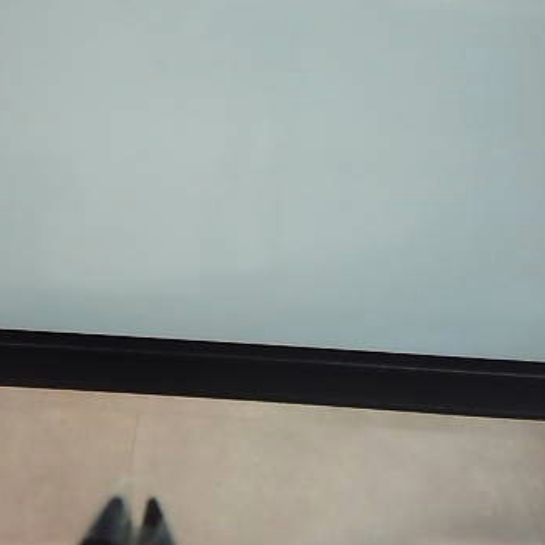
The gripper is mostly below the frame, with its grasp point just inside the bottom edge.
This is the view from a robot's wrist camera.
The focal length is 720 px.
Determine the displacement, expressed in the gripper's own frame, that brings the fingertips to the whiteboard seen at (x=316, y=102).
Right by 6.1 cm, down by 2.9 cm and forward by 26.5 cm.

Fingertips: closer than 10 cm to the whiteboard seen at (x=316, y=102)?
No.

